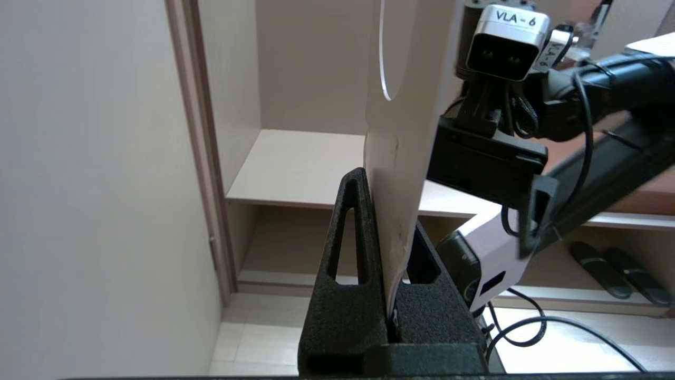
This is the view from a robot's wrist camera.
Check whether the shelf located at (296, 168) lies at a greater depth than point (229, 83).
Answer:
Yes
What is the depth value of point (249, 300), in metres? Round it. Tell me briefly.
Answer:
Point (249, 300) sits 1.11 m from the camera.
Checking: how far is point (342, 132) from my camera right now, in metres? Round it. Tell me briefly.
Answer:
Seen from the camera, point (342, 132) lies at a depth of 1.30 m.
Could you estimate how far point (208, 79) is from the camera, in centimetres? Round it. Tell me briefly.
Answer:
Looking through the camera, point (208, 79) is about 76 cm away.
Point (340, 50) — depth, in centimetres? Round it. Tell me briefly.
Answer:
Point (340, 50) appears at a camera distance of 114 cm.
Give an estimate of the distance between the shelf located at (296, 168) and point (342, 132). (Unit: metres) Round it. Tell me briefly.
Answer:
The estimated distance from point (342, 132) to the shelf located at (296, 168) is 0.30 m.
